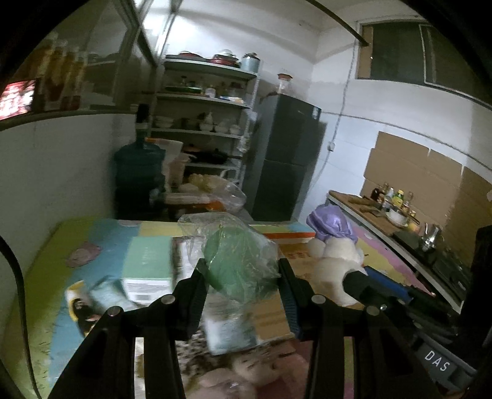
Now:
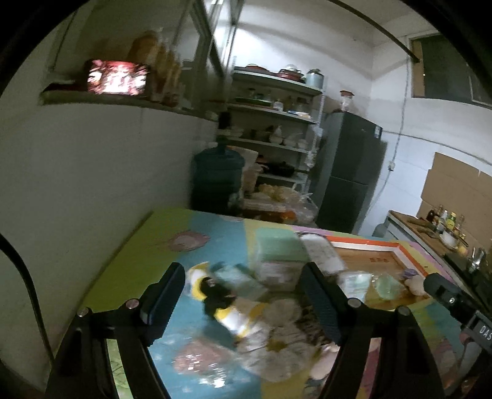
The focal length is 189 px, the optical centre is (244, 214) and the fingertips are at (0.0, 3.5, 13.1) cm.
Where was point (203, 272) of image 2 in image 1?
[75, 293]
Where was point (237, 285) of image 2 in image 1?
[106, 305]
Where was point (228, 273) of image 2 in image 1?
[102, 291]
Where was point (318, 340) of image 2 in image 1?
[191, 369]
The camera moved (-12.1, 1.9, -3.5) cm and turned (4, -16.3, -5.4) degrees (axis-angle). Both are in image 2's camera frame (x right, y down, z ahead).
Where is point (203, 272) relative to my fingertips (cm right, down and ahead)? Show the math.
Match in image 1: (75, 293)
Lens distortion: too large to triangulate
Depth ≈ 23.3 cm
Right of the camera ≈ -5.3 cm
Down from the camera ≈ 7.6 cm
From the fingertips = (right, down, depth) - fingertips = (-5.3, 7.6, 23.3) - (0.0, 3.5, 13.1) = (-5.3, 4.1, 10.2) cm
If I closed now, would that point be between the fingertips? no
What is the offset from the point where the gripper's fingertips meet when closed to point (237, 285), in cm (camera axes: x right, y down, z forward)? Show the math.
Match in image 1: (106, 305)
Lens distortion: too large to triangulate
Depth ≈ 24.4 cm
Right of the camera ≈ -1.0 cm
Down from the camera ≈ 9.7 cm
From the fingertips = (right, down, depth) - fingertips = (-1.0, 9.7, 24.4) - (0.0, 3.5, 13.1) = (-1.0, 6.2, 11.3) cm
If I closed now, would that point be between the fingertips? no
